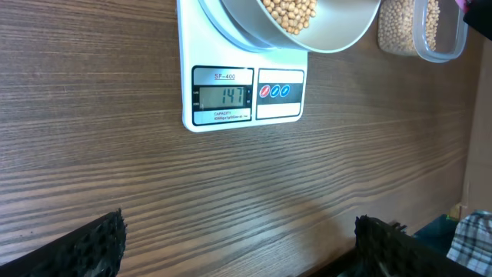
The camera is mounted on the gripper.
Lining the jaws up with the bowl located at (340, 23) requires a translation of 8.9 centimeters right and 6.7 centimeters up.
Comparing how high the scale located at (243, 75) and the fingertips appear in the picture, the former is higher.
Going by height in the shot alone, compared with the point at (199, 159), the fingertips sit lower.
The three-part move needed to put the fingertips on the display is 2.7 centimeters left, 0.3 centimeters up and 16.4 centimeters forward.
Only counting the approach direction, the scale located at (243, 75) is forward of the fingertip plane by 18.2 centimeters.
